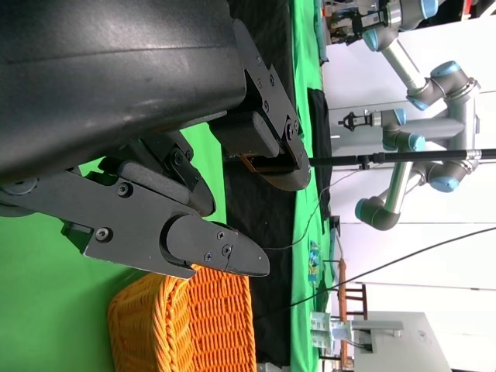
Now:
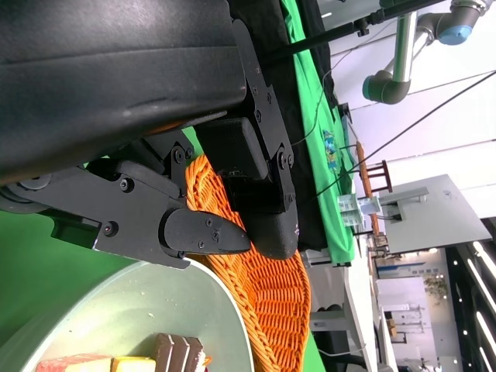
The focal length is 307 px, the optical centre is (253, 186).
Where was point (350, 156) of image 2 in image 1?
[332, 270]
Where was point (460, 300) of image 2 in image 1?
out of view
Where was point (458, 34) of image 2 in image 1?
[447, 184]
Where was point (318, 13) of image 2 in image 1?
[328, 134]
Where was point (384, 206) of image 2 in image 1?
[357, 331]
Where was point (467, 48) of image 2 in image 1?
[454, 198]
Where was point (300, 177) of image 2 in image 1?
[278, 283]
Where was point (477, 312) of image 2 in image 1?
out of view
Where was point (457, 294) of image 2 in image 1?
out of view
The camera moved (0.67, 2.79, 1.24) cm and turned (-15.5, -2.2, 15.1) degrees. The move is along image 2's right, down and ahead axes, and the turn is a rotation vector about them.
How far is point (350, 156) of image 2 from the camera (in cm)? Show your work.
Match in image 1: (332, 270)
Lens distortion: small
Without the rotation = (332, 270) rotated by (15.5, 2.2, -15.1) degrees = (350, 162)
Disparity in y = 162 - 156 = 6 px, too small to triangulate
Depth ~ 131.4 cm
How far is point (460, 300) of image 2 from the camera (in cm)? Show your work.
Match in image 1: out of view, so can't triangulate
Depth ~ 470.0 cm
